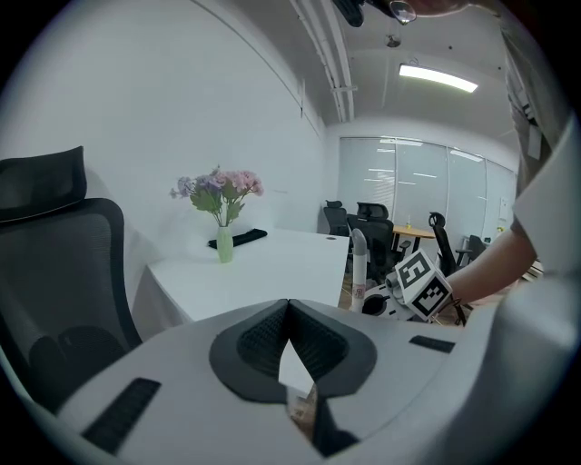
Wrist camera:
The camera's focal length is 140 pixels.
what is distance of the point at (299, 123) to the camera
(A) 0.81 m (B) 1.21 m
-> (B) 1.21 m
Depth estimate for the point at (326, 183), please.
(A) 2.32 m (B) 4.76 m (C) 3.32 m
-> (A) 2.32 m
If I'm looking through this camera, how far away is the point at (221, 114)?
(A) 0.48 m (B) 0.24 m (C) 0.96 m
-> (A) 0.48 m
